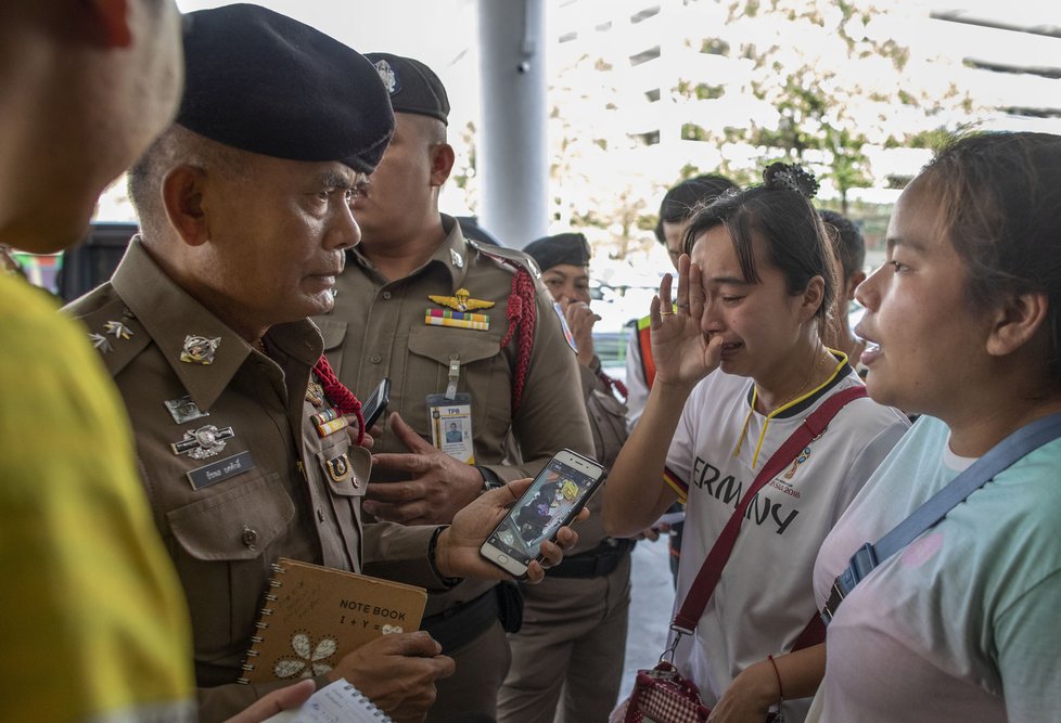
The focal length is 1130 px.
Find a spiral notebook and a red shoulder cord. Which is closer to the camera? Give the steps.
Spiral notebook: pixel (323, 620), depth ≈ 105.4 cm
Red shoulder cord: pixel (525, 326), depth ≈ 147.1 cm
Comparison: 105.4 < 147.1
Closer: spiral notebook
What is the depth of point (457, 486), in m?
1.35
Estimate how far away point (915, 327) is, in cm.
103.4
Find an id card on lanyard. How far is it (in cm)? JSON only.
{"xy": [452, 425], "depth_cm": 143.1}
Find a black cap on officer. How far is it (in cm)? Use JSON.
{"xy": [411, 86], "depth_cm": 146.5}
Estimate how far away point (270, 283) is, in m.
1.06
